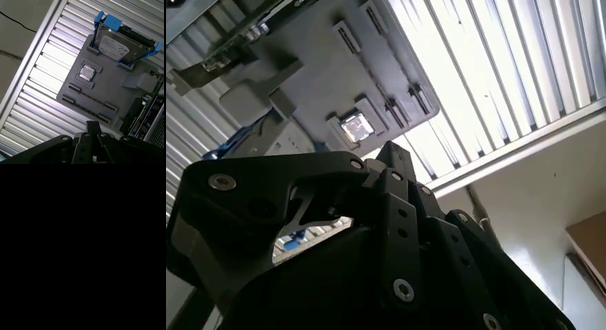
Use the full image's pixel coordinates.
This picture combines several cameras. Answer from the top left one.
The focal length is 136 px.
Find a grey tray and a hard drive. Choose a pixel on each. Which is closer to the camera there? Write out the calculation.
Grey tray: at (110, 90), depth ≈ 36.8 cm
Hard drive: at (116, 48), depth ≈ 27.9 cm
Comparison: 27.9 < 36.8
Closer to the camera: hard drive
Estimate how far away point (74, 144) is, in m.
0.107
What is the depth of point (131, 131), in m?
0.301
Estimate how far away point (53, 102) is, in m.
0.379
